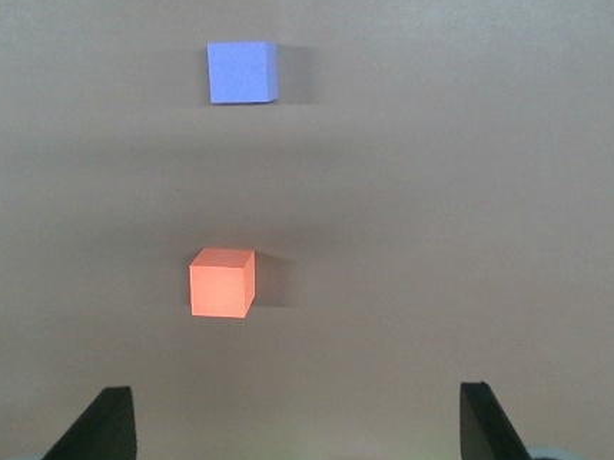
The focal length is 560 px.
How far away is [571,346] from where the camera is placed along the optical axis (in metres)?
0.661

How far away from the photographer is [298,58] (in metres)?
0.597

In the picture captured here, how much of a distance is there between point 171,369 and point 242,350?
101mm

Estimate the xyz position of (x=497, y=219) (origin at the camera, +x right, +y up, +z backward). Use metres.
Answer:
(0.218, 0.012, -0.625)

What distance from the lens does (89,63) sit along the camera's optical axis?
627 mm

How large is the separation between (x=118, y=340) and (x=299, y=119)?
0.373 meters

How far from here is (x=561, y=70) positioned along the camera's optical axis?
56.6cm

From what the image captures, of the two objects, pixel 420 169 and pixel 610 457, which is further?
pixel 610 457

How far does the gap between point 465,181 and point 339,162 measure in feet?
0.472

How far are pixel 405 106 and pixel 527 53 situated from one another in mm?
139

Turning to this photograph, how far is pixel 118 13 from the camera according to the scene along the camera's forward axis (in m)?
0.606

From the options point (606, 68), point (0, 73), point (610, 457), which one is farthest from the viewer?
point (610, 457)

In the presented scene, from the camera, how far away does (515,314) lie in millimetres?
657

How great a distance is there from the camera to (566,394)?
2.236 ft

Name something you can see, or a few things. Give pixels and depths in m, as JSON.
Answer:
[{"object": "orange block", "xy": [219, 283], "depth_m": 0.627}, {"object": "purple block", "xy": [241, 70], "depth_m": 0.552}]

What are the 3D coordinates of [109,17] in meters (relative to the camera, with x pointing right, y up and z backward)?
(-0.219, 0.235, -0.609)

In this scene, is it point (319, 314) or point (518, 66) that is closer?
point (518, 66)

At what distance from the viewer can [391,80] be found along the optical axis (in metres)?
0.592
